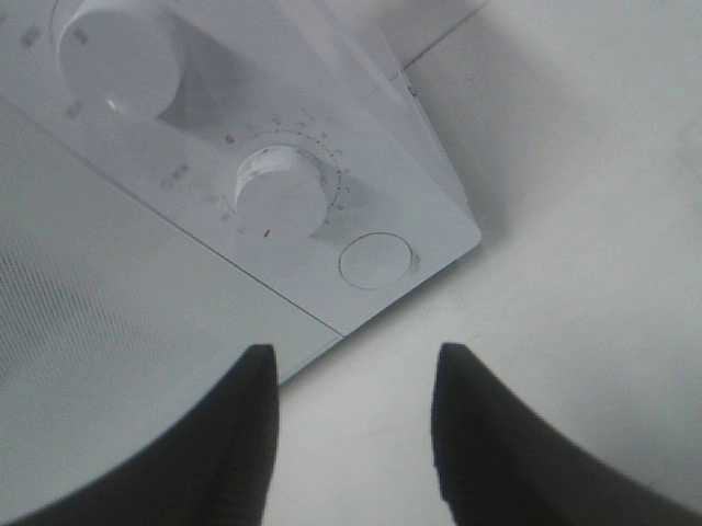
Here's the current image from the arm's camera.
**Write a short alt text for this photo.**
A pale appliance with round control knobs sits at an angle on a light surface, with two dark gripper fingers below.

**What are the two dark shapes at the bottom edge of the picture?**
Gripper fingers

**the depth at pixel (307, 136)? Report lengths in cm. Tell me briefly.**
Around 21.6 cm.

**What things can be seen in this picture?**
There is a pale appliance with knobs and a ribbed panel, a light surface, and two dark gripper fingers.

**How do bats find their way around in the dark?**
Many bats make high-pitched sounds and listen for the echoes.

